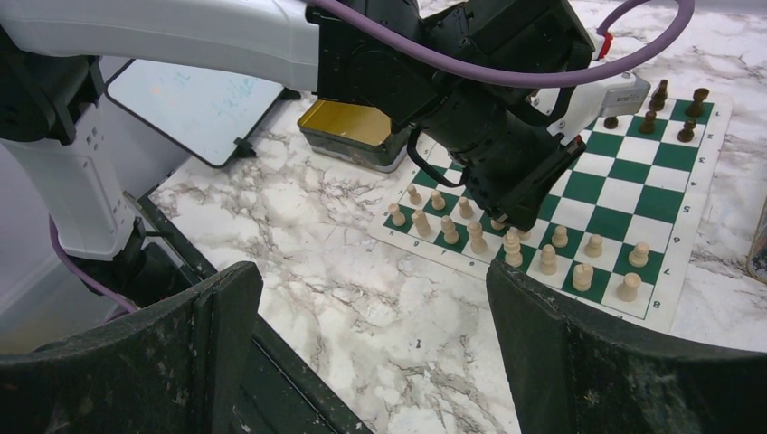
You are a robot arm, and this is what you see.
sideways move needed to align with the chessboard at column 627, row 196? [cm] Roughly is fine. Right 27 cm.
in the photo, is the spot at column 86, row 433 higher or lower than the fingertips Lower.
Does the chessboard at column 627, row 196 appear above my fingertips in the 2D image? Yes.
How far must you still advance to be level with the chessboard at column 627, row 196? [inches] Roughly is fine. ~8 in.
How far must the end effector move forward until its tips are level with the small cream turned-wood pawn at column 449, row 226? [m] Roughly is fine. ~0.19 m.
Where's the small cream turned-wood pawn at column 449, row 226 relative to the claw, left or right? Right.
